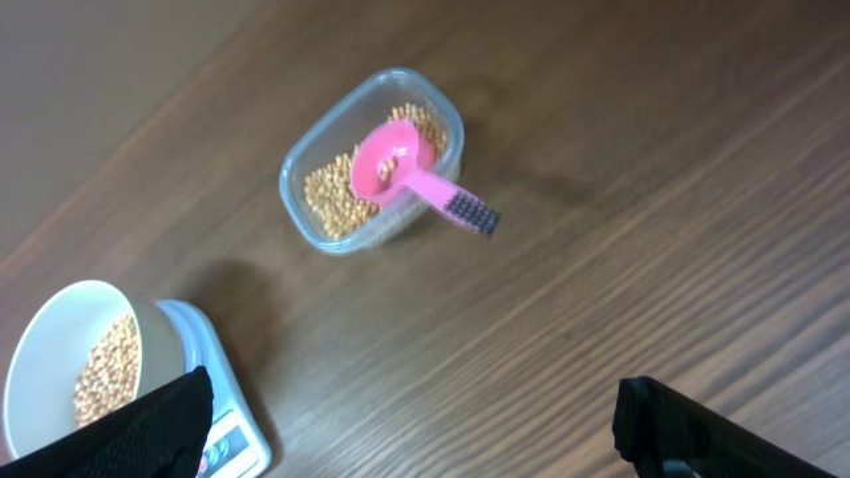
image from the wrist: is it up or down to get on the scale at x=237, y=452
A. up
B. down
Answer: B
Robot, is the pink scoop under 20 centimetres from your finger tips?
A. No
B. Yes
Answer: A
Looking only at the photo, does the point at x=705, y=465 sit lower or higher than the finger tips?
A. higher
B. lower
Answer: B
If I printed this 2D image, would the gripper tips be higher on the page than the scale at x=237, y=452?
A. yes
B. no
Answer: A
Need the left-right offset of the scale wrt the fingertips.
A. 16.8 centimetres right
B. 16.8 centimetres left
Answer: B
